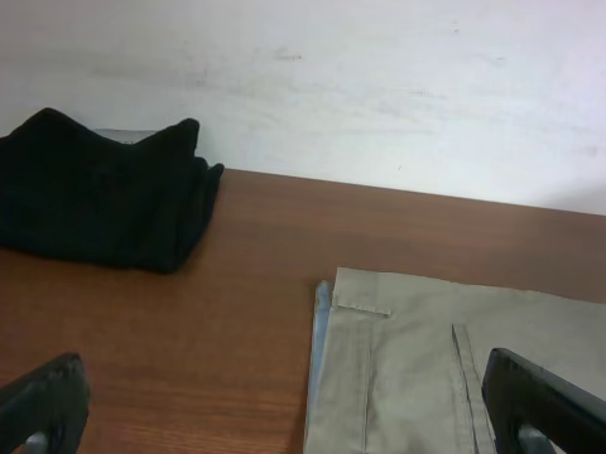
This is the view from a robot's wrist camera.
To reach the black garment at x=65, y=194, the hand has to go left.
The along-axis distance from the fingertips to the black garment works out to 35.3 cm.
